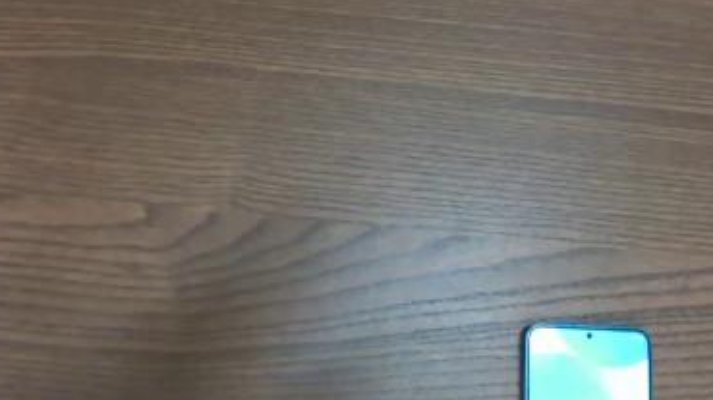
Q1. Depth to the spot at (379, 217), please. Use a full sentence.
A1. Judging by eye, the spot at (379, 217) is 14.6 inches from the camera.

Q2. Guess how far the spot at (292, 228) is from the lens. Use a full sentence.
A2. The camera's distance to the spot at (292, 228) comes out to 14.4 inches.

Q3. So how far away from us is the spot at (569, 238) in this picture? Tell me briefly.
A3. The spot at (569, 238) is at a depth of 14.7 inches.

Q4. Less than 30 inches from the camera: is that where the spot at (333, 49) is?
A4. yes

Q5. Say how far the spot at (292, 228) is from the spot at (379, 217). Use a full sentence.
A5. The distance of the spot at (292, 228) from the spot at (379, 217) is about 2.0 inches.

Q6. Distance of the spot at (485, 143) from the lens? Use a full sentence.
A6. Looking through the camera, the spot at (485, 143) is about 15.1 inches away.

